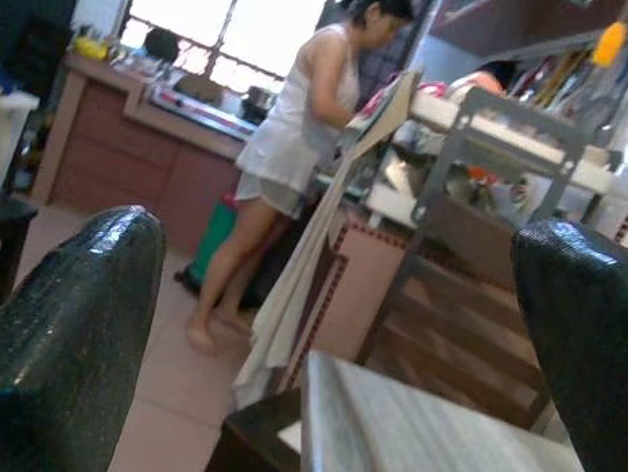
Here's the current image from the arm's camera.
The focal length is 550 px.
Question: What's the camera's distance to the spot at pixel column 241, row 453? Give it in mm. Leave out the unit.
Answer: 845

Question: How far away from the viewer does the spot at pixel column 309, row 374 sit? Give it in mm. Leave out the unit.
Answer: 480

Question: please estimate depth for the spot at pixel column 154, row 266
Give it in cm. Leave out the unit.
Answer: 9.4

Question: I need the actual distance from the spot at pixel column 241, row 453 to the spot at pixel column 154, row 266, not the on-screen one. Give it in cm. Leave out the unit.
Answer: 82.5

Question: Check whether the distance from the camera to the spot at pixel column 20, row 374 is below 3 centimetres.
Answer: nope

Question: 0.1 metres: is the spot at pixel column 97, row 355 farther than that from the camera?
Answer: nope

